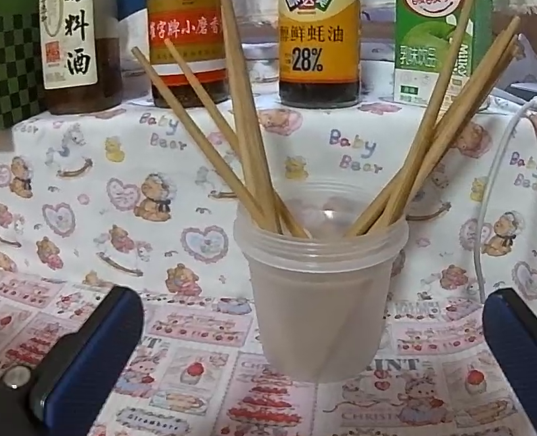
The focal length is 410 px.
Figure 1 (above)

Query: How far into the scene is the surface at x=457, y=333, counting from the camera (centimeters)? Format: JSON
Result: {"estimate_cm": 25.5}
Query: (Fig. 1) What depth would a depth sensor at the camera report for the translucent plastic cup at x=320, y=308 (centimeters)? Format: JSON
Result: {"estimate_cm": 20.3}
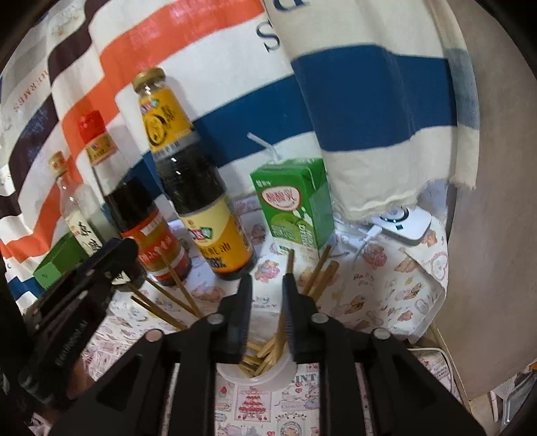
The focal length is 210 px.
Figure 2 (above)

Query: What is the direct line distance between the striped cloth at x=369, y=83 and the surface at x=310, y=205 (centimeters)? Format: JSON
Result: {"estimate_cm": 11.3}
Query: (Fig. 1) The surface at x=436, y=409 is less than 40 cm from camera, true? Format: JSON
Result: {"estimate": true}
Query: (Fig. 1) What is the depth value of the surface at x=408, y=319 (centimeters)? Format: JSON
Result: {"estimate_cm": 28.1}
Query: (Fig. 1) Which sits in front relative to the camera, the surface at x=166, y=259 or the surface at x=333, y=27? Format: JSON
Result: {"estimate": "surface at x=333, y=27"}
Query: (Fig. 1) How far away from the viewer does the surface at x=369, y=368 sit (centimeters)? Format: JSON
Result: {"estimate_cm": 24.0}
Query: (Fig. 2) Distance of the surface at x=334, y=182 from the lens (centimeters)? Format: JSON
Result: {"estimate_cm": 13.6}
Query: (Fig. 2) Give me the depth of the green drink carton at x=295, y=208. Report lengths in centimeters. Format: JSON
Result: {"estimate_cm": 19.0}
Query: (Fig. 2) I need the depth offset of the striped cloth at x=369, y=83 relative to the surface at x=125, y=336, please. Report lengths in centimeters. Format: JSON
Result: {"estimate_cm": -23.3}
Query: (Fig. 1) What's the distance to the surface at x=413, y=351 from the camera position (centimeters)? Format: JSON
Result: {"estimate_cm": 24.8}
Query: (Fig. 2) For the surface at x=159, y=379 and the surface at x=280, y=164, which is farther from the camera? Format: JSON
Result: {"estimate": "surface at x=280, y=164"}
